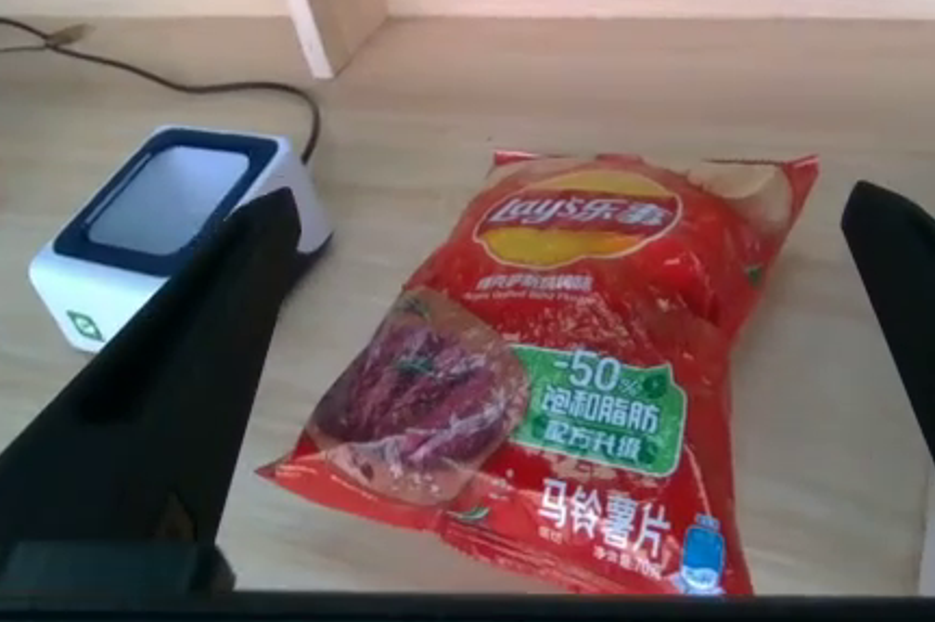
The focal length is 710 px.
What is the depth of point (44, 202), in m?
0.451
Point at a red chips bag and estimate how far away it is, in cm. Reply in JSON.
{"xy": [519, 423], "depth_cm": 21.6}
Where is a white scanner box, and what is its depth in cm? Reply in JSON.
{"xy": [196, 172], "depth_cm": 34.2}
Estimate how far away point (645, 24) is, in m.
0.489
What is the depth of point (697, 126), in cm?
40.3
